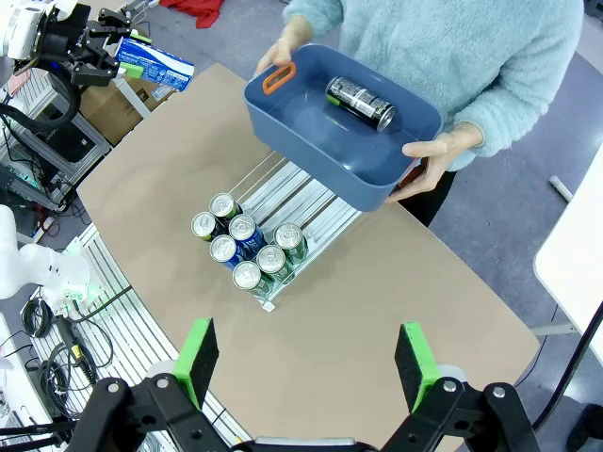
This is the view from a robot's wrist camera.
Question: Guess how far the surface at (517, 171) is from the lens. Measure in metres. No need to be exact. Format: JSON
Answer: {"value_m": 1.69}

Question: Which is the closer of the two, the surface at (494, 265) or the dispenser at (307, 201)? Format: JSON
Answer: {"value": "dispenser at (307, 201)"}

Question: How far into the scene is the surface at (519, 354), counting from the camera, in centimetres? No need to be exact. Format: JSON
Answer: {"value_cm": 63}

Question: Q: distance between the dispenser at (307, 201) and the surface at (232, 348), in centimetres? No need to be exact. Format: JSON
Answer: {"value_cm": 37}

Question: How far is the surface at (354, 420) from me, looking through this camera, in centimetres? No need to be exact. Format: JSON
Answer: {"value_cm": 63}

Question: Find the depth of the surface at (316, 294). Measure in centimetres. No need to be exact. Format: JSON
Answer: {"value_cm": 72}

